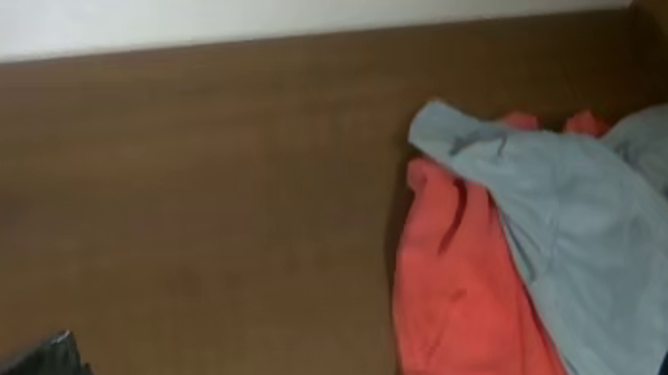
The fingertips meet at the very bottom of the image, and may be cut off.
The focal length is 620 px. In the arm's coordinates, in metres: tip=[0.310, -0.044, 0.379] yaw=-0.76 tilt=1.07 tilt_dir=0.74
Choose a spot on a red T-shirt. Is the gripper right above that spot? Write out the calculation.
Red T-shirt: at (462, 312)
Going straight down, the gripper lands: below the image
Offset right in the image ≈ 0.118 m
Offset up in the image ≈ 0.152 m
Image right, in the arm's axes = (cos(yaw), sin(yaw)) = (cos(-0.76), sin(-0.76)) = (0.725, -0.689)
Image up, in the arm's axes = (-sin(yaw), cos(yaw)) = (0.689, 0.725)
Move = offset right × image right + offset up × image up = 0.118 × (0.725, -0.689) + 0.152 × (0.689, 0.725) = (0.190, 0.029) m
Goal = tip + move = (0.310, -0.044) + (0.190, 0.029) = (0.500, -0.015) m
Distance to move = √(0.190² + 0.029²) = 0.192 m
Lined up (within 0.02 m)? 0.192 ≥ 0.02, so no
